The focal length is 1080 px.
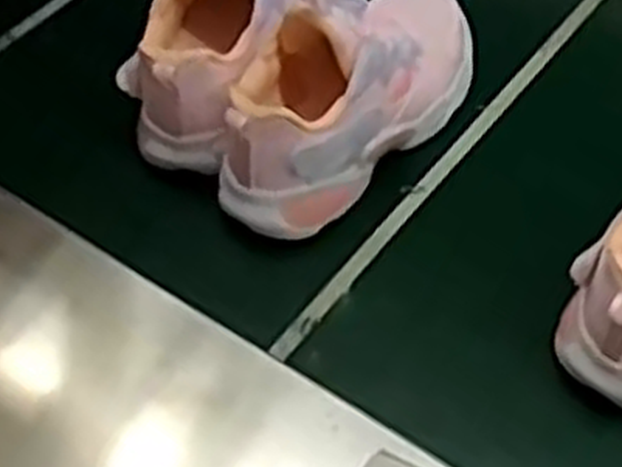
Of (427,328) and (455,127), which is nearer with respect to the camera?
(427,328)

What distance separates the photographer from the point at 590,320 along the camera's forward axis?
0.542 m

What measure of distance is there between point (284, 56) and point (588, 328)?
24.0cm

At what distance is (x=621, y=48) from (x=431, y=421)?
0.327m

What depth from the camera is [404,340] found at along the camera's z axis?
60.9 centimetres

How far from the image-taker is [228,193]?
25.47 inches

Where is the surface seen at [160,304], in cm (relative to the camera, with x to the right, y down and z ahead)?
(-15.7, 7.5, 118.5)

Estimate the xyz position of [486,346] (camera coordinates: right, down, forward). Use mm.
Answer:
(100, 64, 610)

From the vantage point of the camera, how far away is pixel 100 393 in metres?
1.222

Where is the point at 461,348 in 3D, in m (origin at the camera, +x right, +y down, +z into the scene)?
(0.086, 0.064, 0.609)

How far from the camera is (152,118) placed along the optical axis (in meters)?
0.658

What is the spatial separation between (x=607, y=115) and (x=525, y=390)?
8.69 inches

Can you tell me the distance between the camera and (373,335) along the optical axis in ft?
2.001

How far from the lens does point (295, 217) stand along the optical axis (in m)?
0.624

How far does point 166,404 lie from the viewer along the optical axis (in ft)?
4.122

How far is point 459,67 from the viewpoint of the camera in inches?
27.30

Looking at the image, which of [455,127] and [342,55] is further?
[455,127]

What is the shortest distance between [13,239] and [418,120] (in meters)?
0.392

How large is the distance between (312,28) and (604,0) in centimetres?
27.0

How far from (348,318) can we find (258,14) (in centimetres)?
18.9
